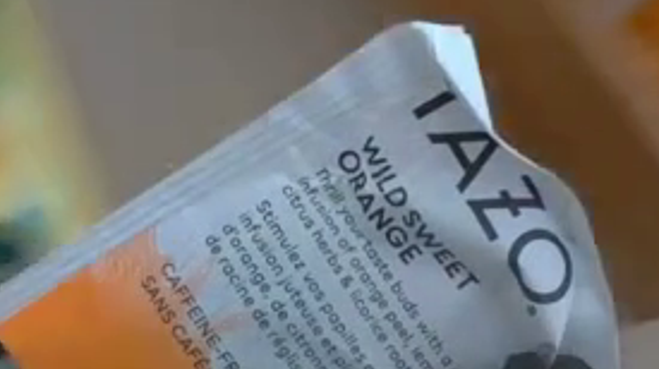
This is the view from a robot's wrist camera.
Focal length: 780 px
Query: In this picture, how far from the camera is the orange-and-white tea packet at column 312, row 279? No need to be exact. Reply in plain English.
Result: Around 11 cm.
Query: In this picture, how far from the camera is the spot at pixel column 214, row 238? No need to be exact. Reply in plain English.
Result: Around 11 cm.
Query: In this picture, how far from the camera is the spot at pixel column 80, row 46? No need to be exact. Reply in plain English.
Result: Around 19 cm.
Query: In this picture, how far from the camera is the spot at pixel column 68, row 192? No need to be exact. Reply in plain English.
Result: Around 17 cm.
